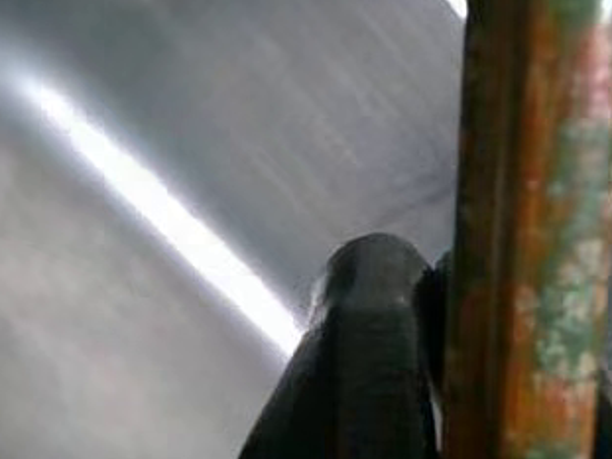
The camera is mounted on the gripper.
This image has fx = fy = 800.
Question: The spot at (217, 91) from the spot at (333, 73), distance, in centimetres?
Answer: 4.9

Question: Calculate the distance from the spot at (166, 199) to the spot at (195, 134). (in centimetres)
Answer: 3.2

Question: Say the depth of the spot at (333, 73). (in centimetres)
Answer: 30.2

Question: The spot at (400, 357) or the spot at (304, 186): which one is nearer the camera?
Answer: spot at (400, 357)

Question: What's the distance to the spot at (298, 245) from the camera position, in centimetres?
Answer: 35.0

